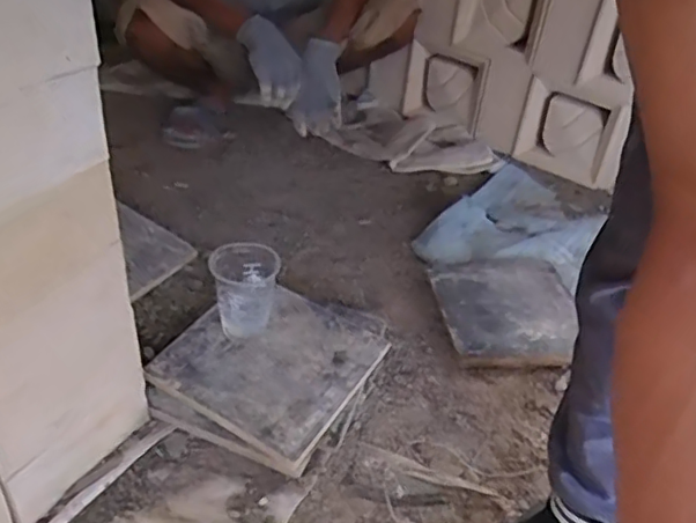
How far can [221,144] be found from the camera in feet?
4.871

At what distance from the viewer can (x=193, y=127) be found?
4.832ft

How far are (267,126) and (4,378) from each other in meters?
0.988

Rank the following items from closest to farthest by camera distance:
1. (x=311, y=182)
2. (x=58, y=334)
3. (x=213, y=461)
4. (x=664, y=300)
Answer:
(x=664, y=300), (x=58, y=334), (x=213, y=461), (x=311, y=182)

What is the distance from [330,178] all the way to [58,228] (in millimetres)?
844

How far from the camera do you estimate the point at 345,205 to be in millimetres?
1338

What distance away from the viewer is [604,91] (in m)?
1.373

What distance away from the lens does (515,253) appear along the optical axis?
1.249 m

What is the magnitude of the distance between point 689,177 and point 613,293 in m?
0.274

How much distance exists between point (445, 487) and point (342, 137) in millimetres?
958

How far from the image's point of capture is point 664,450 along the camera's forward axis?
0.324 m

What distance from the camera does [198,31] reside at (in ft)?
4.327

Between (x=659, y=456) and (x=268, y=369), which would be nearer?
(x=659, y=456)

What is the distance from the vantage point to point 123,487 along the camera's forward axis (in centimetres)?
80.7

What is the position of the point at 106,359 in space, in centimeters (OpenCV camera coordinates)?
(-27.5, 11.1, 76.5)

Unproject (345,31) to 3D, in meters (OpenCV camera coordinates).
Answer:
(-0.006, -0.480, 1.402)

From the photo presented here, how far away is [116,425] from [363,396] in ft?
1.073

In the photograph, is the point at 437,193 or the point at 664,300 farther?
the point at 437,193

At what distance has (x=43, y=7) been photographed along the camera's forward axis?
0.540 m

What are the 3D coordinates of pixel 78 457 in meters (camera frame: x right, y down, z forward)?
(-0.310, 0.225, 0.769)

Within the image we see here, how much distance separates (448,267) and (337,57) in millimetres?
563

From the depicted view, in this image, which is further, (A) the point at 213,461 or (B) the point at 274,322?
(B) the point at 274,322

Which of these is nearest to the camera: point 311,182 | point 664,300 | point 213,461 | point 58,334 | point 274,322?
point 664,300
